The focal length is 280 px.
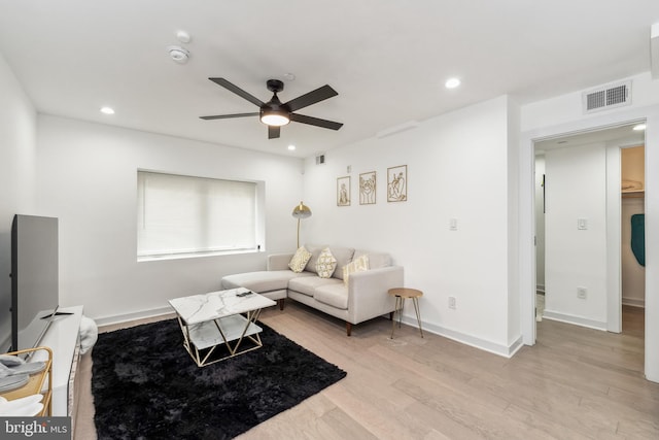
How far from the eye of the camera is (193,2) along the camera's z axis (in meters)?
1.61

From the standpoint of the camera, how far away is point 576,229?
372cm

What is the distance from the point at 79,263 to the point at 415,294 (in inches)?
159

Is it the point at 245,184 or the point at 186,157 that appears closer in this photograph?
the point at 186,157

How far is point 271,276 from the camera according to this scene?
421 cm

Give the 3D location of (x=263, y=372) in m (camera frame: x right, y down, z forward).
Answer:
(-0.57, 1.31, 2.45)

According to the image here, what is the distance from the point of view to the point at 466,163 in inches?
121

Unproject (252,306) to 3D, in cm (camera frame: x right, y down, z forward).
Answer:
(-76, 86, 284)

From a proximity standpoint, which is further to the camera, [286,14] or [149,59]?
[149,59]

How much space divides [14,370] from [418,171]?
12.0 feet

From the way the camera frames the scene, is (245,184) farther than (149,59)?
Yes

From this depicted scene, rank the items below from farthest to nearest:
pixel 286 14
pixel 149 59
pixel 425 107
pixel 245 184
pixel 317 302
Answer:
1. pixel 245 184
2. pixel 317 302
3. pixel 425 107
4. pixel 149 59
5. pixel 286 14

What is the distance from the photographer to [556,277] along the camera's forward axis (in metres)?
3.88

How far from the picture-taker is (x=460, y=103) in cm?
299

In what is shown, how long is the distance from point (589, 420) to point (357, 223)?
3080mm

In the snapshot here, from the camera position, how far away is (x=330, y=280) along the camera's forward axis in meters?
4.06

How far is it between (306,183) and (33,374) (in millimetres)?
4390

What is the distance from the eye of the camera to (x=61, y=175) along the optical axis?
11.0 ft

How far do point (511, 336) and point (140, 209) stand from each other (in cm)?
484

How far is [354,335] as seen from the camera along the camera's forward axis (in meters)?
3.27

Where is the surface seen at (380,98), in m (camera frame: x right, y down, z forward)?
(0.51, -1.23, 2.87)

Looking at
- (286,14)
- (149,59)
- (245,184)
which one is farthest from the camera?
(245,184)

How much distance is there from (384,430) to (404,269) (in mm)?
2106
